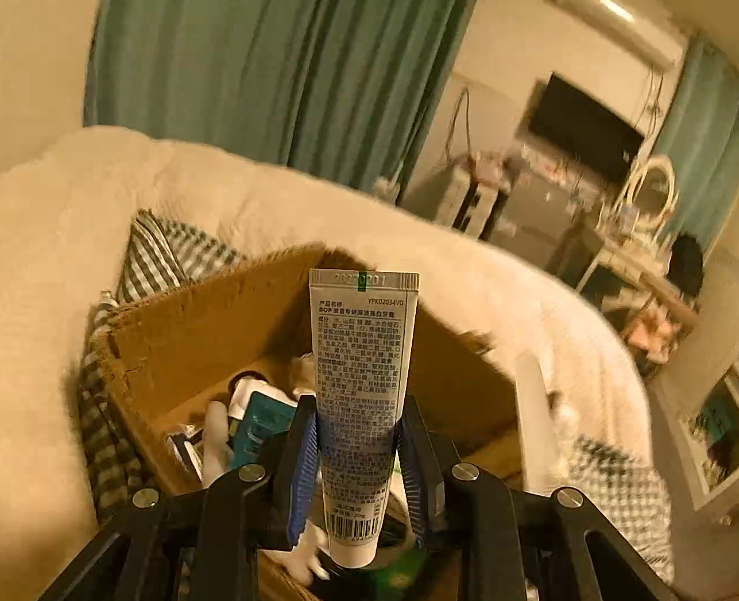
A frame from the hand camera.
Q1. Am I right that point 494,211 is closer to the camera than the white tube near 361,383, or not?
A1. No.

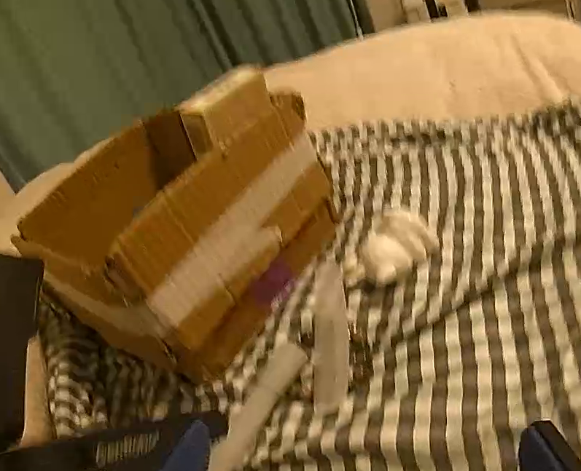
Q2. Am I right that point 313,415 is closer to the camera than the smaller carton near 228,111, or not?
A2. Yes.

